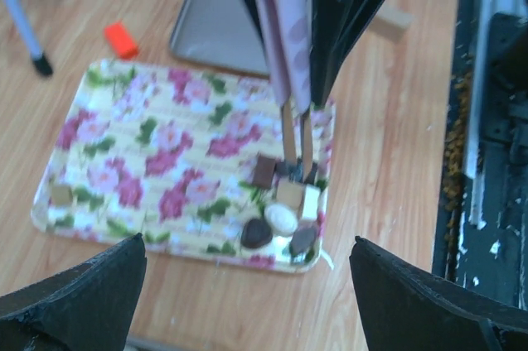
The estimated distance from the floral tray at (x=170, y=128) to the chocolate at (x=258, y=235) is 161 mm.
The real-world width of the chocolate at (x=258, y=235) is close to 31 mm.
